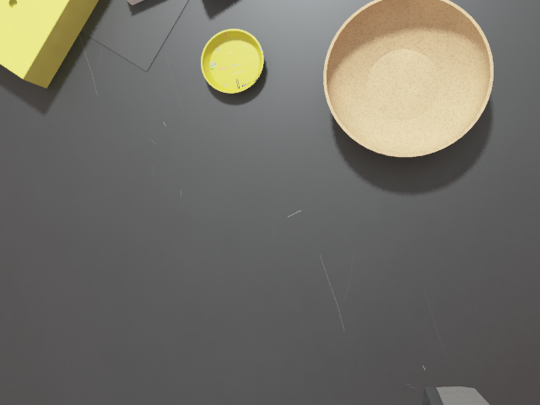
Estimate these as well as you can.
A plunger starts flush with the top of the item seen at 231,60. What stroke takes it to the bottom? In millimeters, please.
About 8 mm.

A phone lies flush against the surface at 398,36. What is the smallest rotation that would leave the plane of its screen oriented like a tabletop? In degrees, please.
About 26°.

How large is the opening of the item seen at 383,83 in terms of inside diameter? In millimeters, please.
About 110 mm.

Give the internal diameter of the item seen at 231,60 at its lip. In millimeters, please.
About 47 mm.

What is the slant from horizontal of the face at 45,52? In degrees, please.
About 90°.

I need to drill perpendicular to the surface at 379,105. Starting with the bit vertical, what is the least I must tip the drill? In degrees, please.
About 1°.

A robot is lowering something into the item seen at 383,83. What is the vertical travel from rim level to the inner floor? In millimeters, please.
About 31 mm.

